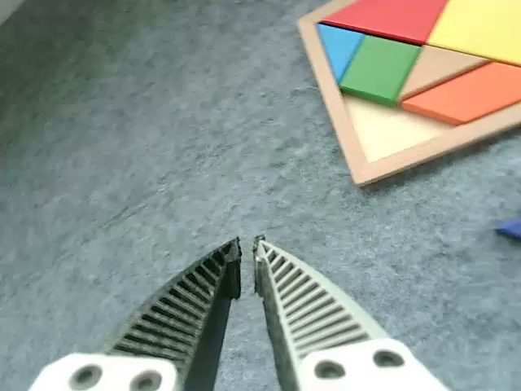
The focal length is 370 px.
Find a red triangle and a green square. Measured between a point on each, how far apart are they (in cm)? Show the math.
Red triangle: pixel (405, 20), depth ≈ 21.4 cm
Green square: pixel (375, 76), depth ≈ 21.5 cm
Offset across the image ≈ 3.6 cm
Depth offset = 21.5 − 21.4 = 0.1 cm
Total distance = √(offset across the image² + depth offset²) = √(3.6² + 0.1²) = 3.6 cm
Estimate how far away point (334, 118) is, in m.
0.221
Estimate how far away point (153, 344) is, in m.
0.083
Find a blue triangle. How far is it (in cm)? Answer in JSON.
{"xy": [340, 42], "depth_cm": 22.8}
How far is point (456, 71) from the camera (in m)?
0.198
